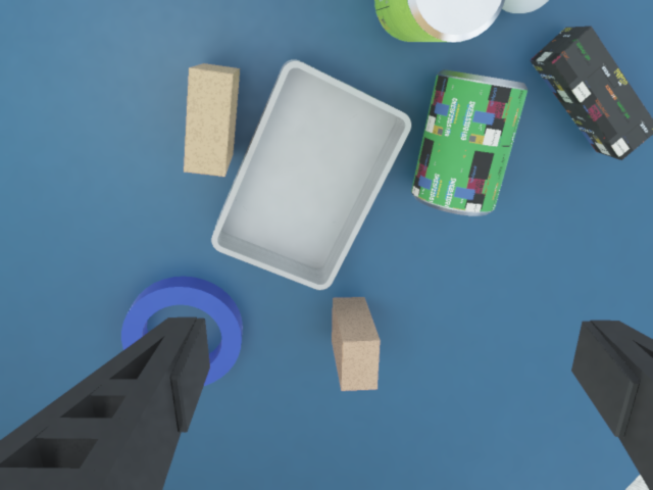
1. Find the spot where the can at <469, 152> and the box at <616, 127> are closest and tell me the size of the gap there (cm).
~2.8cm
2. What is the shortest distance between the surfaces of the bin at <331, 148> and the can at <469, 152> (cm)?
~1.5cm
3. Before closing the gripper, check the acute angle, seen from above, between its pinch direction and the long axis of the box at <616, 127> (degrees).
~47 degrees
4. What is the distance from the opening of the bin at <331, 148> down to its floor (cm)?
~3.8cm
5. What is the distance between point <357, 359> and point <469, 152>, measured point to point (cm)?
~19.9cm
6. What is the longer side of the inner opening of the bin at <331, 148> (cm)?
~16.3cm
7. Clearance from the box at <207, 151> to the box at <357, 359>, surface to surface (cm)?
~17.3cm
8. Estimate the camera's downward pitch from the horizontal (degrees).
~68 degrees
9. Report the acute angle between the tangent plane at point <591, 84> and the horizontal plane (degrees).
~0 degrees
